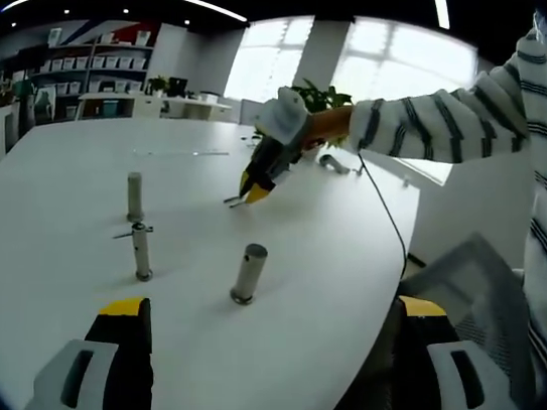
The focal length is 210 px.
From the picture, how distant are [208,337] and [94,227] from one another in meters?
0.206

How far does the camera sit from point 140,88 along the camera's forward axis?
142.81 inches

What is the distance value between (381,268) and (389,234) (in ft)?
0.595

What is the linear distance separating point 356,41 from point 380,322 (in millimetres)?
3134

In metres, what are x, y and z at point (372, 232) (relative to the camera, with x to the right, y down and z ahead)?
(0.227, 0.062, 0.451)

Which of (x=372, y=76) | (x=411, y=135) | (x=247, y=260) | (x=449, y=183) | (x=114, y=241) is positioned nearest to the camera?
(x=247, y=260)

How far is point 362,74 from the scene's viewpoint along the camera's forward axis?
2156 mm

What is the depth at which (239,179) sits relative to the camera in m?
0.488

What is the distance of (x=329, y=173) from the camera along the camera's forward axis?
819 mm

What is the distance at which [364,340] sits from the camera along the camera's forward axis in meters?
0.188

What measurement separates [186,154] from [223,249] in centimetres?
38.0

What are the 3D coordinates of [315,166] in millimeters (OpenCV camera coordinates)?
(174, -157, 856)

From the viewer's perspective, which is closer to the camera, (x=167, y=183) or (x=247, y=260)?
(x=247, y=260)

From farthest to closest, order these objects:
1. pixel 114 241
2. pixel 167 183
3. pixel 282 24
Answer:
pixel 282 24 → pixel 167 183 → pixel 114 241

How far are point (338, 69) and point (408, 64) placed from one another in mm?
940

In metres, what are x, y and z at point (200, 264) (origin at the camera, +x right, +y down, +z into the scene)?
(-0.083, 0.068, 0.229)

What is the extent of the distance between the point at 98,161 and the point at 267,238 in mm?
415

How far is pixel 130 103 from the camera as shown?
225.8cm

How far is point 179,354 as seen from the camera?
0.130 m

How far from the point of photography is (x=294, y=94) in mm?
253

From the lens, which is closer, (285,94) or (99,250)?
(99,250)

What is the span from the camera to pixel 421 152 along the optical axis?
26.0cm

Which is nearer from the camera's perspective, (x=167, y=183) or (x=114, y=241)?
(x=114, y=241)
